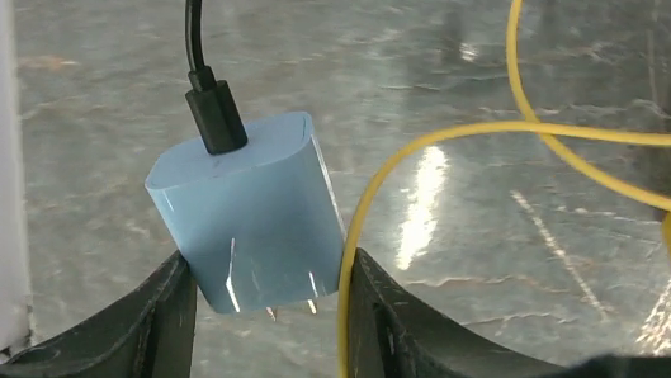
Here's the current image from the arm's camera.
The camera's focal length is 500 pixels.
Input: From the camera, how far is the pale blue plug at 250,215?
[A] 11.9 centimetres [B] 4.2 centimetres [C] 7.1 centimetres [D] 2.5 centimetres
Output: [A]
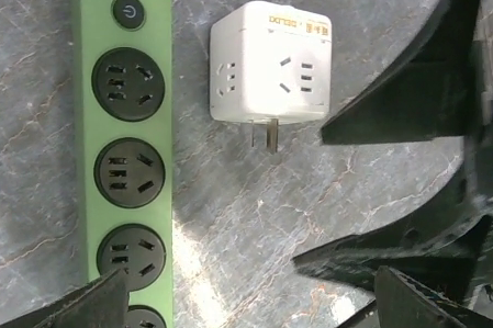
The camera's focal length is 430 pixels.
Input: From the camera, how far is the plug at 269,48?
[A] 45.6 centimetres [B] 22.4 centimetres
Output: [B]
